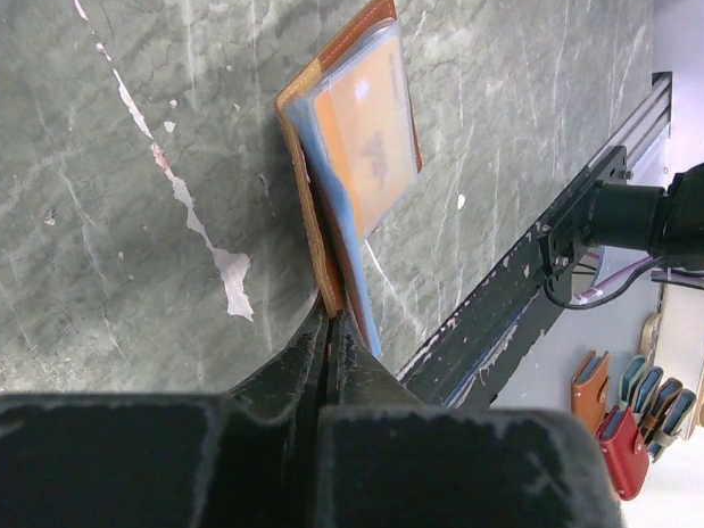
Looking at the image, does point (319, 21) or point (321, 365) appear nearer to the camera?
point (321, 365)

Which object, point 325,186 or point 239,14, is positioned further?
point 239,14

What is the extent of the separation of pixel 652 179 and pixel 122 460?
0.734m

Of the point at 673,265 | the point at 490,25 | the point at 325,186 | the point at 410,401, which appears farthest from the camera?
the point at 673,265

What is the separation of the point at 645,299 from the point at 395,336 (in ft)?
2.058

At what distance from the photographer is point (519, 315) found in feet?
1.303

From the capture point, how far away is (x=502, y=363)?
0.388m

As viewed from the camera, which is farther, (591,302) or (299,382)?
(591,302)

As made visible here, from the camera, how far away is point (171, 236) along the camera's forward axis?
0.178 meters

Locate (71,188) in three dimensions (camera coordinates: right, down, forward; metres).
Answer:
(-0.096, -0.026, 0.152)

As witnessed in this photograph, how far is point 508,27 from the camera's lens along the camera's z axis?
0.316 meters

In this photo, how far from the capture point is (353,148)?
0.190m

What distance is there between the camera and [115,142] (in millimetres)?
159

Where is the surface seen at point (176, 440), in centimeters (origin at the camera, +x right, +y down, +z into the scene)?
(-1.3, 1.3, 3.2)

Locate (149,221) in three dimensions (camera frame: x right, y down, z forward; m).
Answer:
(-0.078, -0.016, 0.172)

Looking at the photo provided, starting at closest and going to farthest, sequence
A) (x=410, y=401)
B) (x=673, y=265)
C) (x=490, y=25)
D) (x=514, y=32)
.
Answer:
(x=410, y=401) → (x=490, y=25) → (x=514, y=32) → (x=673, y=265)

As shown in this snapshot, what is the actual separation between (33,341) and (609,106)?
53.6 centimetres

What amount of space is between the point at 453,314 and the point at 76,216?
25.1 cm

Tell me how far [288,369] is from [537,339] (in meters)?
0.399

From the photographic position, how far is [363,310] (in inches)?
5.84

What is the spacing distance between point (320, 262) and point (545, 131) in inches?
12.93

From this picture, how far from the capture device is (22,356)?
5.92 inches

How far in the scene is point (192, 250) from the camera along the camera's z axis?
7.30 inches
